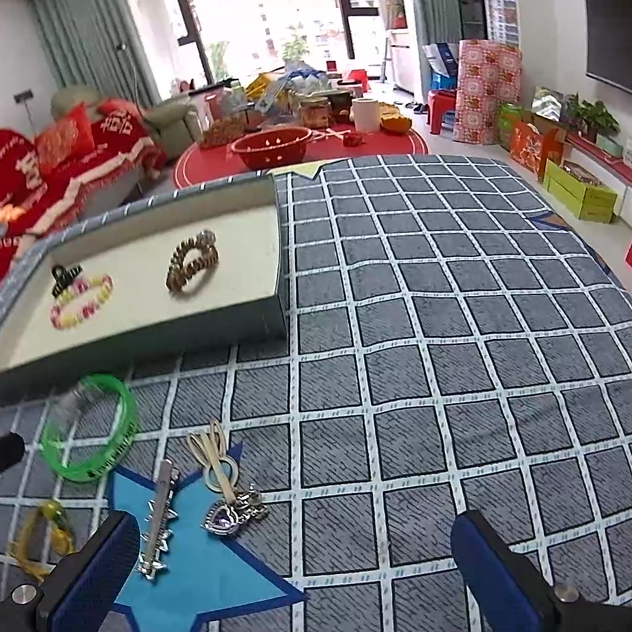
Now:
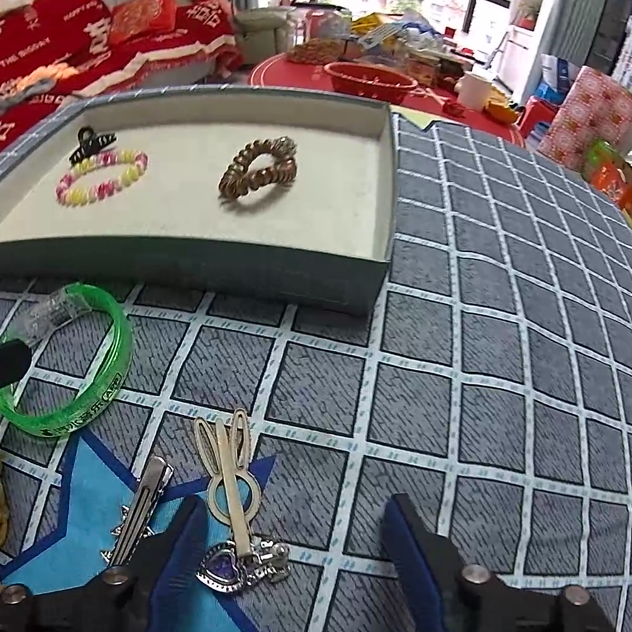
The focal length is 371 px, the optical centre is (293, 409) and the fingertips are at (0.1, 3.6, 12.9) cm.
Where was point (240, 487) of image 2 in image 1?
[223, 466]
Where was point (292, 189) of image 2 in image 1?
[217, 268]
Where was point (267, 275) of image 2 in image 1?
[211, 332]
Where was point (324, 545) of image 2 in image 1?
[287, 486]
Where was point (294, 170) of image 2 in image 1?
[215, 254]
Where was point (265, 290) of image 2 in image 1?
[213, 342]
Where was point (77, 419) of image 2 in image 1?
[110, 462]
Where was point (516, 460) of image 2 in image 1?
[421, 389]
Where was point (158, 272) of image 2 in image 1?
[141, 353]
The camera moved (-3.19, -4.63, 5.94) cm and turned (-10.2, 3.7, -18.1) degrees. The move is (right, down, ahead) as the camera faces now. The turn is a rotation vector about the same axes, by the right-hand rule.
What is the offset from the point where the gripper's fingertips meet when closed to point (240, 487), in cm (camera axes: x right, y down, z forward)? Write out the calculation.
Same point in image 1: (223, 466)
Lens distortion: small
Without the rotation = (223, 466) rotated by (10.2, -3.7, 18.1) degrees = (195, 372)
Shift in y = 372 - 487 = -115 px
Pixels from centre = 372 - 409 = -37 px
Depth = (focal length * move down - pixels from centre * move ahead) / shift = (371 * (-4.63) - (-37) * 5.94) / (-115) = (-1717.73 - (-219.78)) / (-115) = -1497.95 / (-115) = 13.0 cm
Right of the camera = (x - centre x) * depth / focal length = (240 - 293) * 13.0 / 371 = -1.9 cm
Down from the camera = (y - centre y) * depth / focal length = (487 - 409) * 13.0 / 371 = 2.7 cm
From the fingertips = (right, down, depth) - fingertips = (-1.9, 2.7, 13.0) - (0.1, 3.6, 12.9) = (-2.0, -0.9, 0.1) cm
Between the fingers? maybe
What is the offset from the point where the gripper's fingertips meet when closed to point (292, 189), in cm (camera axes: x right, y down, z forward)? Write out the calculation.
Same point in image 1: (217, 268)
Lens distortion: large, but it has little effect on this depth
Without the rotation = (217, 268) rotated by (10.2, -3.7, 18.1) degrees = (248, 161)
Shift in x = 248 - 292 = -44 px
Pixels from centre = 248 - 293 = -45 px
Depth = (focal length * move right - pixels from centre * move ahead) / shift = (371 * (-3.19) - (-45) * 5.94) / (-44) = (-1183.49 - (-267.3)) / (-44) = -916.19 / (-44) = 20.8 cm
Right of the camera ~ -0.1 cm
Down from the camera ~ -14.1 cm
From the fingertips = (right, down, depth) - fingertips = (-0.1, -14.1, 20.8) - (0.1, 3.6, 12.9) = (-0.2, -17.7, 7.9) cm
Between the fingers? no
